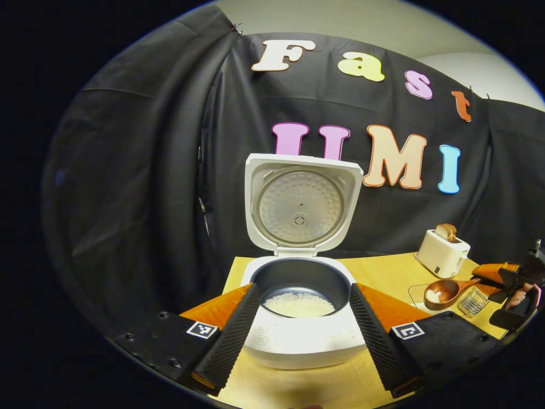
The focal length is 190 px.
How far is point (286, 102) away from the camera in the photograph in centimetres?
59.7

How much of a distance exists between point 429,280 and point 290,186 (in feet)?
2.037

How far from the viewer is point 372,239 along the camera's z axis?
2.300 ft

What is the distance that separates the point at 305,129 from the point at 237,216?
449mm

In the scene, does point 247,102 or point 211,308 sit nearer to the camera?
point 211,308

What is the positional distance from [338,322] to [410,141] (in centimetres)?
78.9

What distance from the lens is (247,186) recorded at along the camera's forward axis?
325 mm

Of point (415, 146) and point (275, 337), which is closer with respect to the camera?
point (275, 337)

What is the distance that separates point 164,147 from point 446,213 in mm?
1213

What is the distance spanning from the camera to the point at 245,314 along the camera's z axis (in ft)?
0.336

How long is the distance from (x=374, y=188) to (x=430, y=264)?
1.408 ft

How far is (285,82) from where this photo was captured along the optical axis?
0.568m

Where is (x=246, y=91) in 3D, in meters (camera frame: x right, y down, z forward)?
(-0.130, -0.516, 0.601)

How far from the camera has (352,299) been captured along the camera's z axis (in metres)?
0.118

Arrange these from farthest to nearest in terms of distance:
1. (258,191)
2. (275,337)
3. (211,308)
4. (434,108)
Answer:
(434,108), (258,191), (275,337), (211,308)

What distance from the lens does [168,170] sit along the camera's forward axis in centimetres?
48.6

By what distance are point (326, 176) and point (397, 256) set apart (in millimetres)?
616

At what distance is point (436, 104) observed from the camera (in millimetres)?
472

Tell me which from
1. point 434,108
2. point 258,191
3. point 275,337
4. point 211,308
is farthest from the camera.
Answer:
point 434,108

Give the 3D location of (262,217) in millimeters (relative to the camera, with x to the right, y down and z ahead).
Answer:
(-20, 28, 358)

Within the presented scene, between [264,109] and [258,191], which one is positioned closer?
[258,191]

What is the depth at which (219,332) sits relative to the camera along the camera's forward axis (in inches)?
2.75

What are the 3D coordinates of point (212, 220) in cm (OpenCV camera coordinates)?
(-23.7, 6.6, 67.7)
